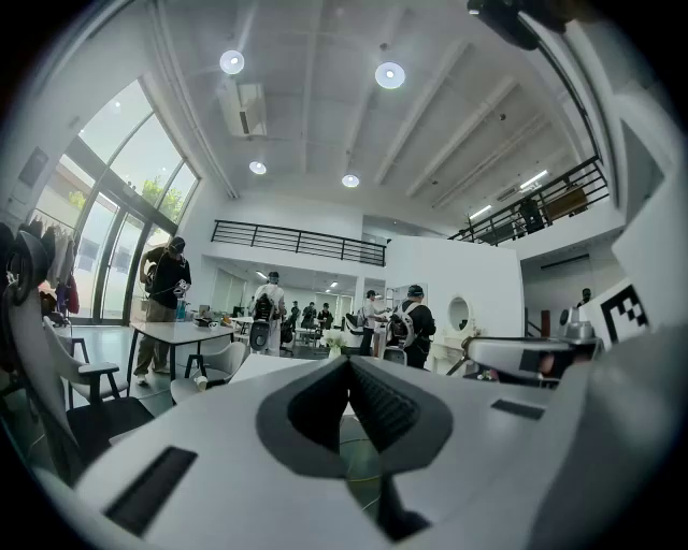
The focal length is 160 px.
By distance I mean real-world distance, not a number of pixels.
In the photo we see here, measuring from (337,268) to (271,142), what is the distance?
4.622 meters

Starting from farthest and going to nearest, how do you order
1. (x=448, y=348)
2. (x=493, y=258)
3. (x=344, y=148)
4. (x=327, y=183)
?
1. (x=327, y=183)
2. (x=344, y=148)
3. (x=448, y=348)
4. (x=493, y=258)

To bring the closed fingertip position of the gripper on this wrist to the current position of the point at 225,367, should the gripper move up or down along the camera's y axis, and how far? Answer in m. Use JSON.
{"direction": "down", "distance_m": 0.687}

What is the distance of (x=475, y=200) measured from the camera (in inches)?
215.26

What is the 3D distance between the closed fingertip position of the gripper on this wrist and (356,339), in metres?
4.212

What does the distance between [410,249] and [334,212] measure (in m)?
3.026

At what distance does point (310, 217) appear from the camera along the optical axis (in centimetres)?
534.9

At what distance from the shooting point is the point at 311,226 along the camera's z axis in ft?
17.360

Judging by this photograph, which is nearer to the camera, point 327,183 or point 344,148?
point 344,148

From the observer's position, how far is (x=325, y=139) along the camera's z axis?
413.4cm

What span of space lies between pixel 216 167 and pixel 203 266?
322.2cm

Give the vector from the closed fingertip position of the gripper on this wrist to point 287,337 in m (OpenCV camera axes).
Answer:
(-1.264, 1.315, 3.215)

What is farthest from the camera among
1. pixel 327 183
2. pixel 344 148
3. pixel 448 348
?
pixel 327 183

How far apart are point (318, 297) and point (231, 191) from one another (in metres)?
6.103

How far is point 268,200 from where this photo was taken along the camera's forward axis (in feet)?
17.023

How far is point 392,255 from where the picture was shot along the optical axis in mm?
4891

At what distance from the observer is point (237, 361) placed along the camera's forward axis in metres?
1.006

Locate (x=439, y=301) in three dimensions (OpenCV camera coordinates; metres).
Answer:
(1.820, 0.495, 2.855)

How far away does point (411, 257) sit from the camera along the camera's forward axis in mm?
3956

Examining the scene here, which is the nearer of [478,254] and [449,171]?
[478,254]

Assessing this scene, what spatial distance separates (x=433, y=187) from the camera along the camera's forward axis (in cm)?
556.0

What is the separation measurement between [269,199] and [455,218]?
8090mm

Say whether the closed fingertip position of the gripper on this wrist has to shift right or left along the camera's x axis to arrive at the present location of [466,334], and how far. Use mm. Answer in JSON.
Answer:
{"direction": "right", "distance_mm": 1900}

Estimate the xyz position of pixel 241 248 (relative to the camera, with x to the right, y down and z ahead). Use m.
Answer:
(-3.267, -0.858, 4.587)

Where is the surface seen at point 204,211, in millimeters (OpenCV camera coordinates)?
(-4416, -2047, 3978)

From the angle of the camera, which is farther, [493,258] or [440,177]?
[440,177]

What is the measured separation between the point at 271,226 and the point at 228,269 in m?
2.883
